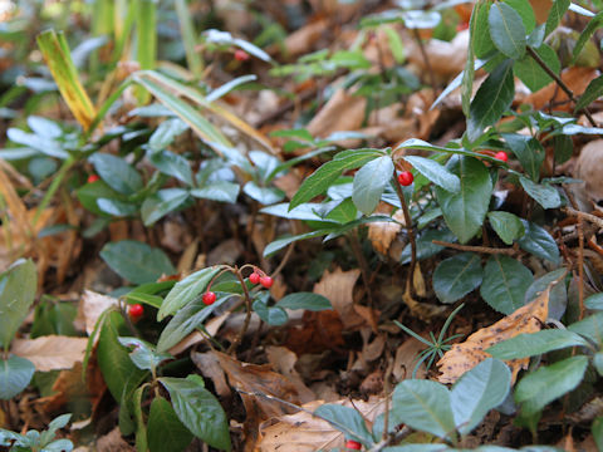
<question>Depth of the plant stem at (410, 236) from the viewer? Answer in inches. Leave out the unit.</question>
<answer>14.5</answer>
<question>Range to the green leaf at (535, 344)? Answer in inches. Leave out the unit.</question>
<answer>11.7</answer>
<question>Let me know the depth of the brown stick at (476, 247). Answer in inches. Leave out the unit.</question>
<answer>14.3</answer>
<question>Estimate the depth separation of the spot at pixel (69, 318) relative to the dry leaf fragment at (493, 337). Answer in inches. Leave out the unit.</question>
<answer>4.9</answer>
